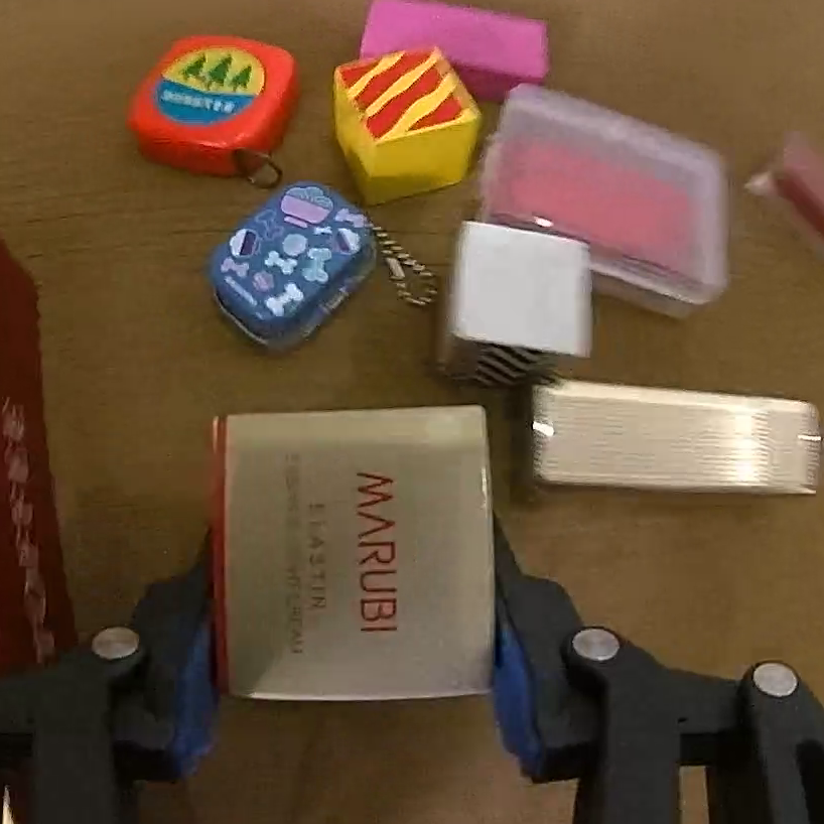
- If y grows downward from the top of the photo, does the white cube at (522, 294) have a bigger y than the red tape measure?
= yes
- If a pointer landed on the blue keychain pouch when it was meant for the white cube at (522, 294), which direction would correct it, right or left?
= right
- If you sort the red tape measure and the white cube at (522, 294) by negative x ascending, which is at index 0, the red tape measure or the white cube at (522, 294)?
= the white cube
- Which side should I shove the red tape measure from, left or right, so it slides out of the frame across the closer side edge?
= right
